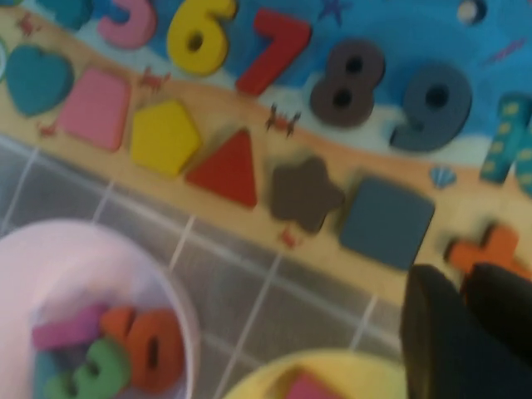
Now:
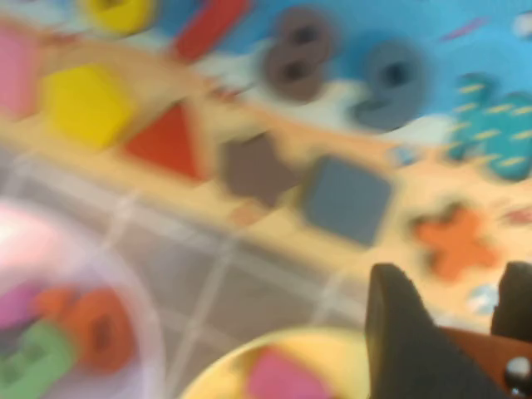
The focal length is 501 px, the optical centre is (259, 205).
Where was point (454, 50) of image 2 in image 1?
[492, 74]
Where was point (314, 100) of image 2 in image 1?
[359, 126]
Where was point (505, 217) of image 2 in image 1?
out of view
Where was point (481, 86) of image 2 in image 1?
[520, 105]
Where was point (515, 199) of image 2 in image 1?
out of view
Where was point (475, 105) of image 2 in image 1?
[515, 124]
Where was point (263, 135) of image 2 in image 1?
[315, 156]
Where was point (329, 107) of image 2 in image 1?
[372, 131]
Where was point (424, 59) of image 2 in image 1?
[463, 83]
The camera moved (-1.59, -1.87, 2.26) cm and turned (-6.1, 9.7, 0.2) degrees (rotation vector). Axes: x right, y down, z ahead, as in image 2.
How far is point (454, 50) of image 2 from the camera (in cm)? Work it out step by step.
In image 1: (492, 74)
Lens distortion: small
Corrected for the turn = (492, 74) rotated by (6.1, -9.7, -0.2) degrees = (401, 25)
Disparity in x = 401 - 454 = -53 px
Pixels from centre = 401 - 259 = 142 px
Depth = (focal length · move right - pixels from centre · move ahead) / disparity = (501 · (-1.59) - 142 · 2.26) / (-53) = (-796.59 - 320.92) / (-53) = -1117.51 / (-53) = 21.1 cm
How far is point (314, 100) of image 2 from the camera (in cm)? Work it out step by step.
In image 1: (359, 126)
Lens distortion: small
Corrected for the turn = (359, 126) rotated by (6.1, -9.7, -0.2) degrees = (274, 72)
Disparity in x = 274 - 314 = -40 px
Pixels from centre = 274 - 259 = 15 px
Depth = (focal length · move right - pixels from centre · move ahead) / disparity = (501 · (-1.59) - 15 · 2.26) / (-40) = (-796.59 - 33.9) / (-40) = -830.49 / (-40) = 20.8 cm
